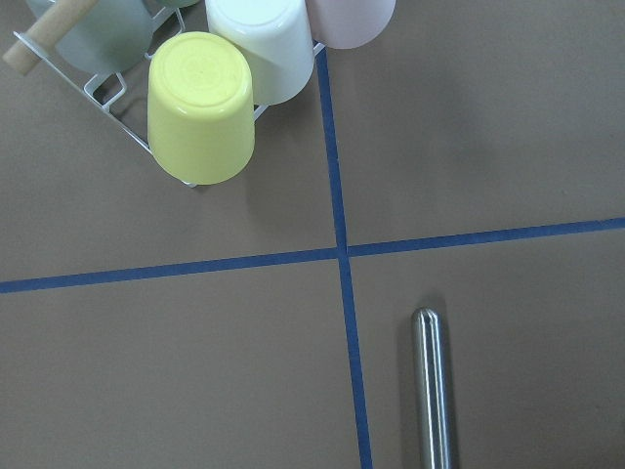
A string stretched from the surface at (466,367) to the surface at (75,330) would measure 13.5 in.
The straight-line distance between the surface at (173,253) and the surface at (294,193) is 4.7 in.
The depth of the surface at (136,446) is 15.3 in.
